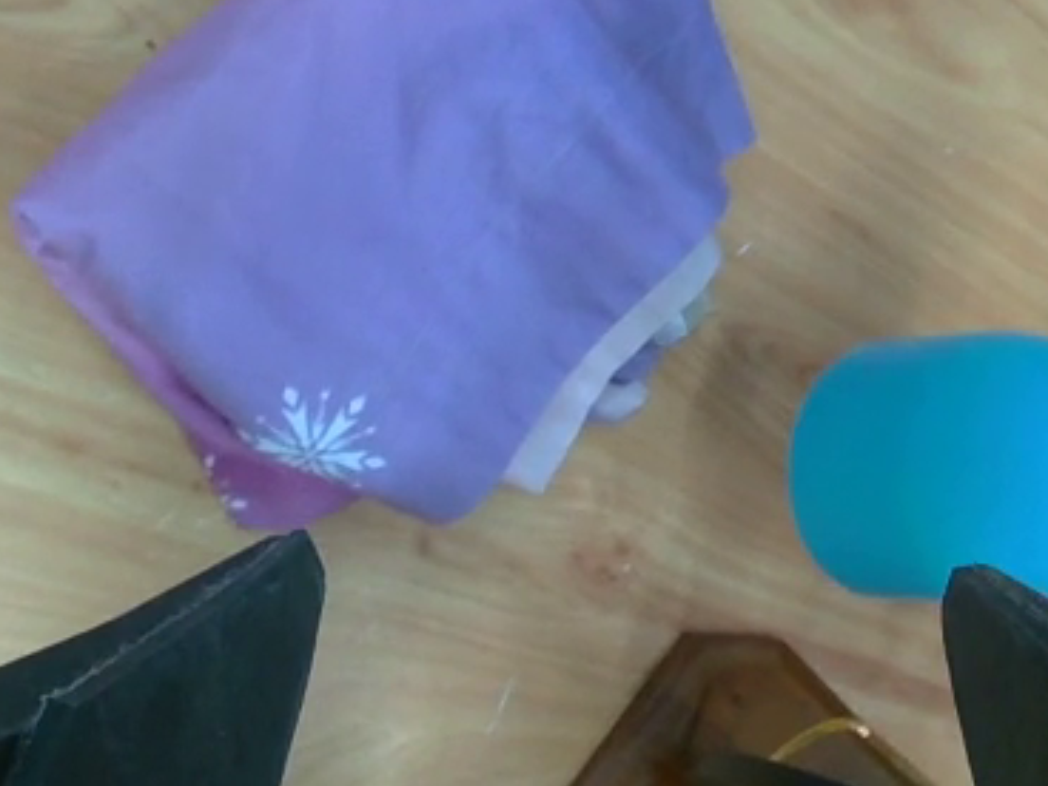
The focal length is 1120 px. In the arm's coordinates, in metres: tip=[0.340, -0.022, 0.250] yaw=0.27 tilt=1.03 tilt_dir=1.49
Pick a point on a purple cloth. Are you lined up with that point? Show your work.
Purple cloth: pixel (363, 215)
Spot straight below the gripper: (265, 527)
Gap right in the picture: about 0.012 m
Gap up in the picture: about 0.089 m
Picture right, in the arm's axes = (cos(yaw), sin(yaw)) = (cos(0.27), sin(0.27)) = (0.964, 0.267)
Picture up, in the arm's axes = (-sin(yaw), cos(yaw)) = (-0.267, 0.964)
Move = gap right * picture right + gap up * picture up = 0.012 * (0.964, 0.267) + 0.089 * (-0.267, 0.964) = (-0.012, 0.089) m
Goal = tip + move = (0.340, -0.022) + (-0.012, 0.089) = (0.328, 0.067) m
Distance to move = sqrt((-0.012)^2 + 0.089^2) = 0.090 m
Lined up (within 0.02 m)? 0.090 >= 0.02, so no
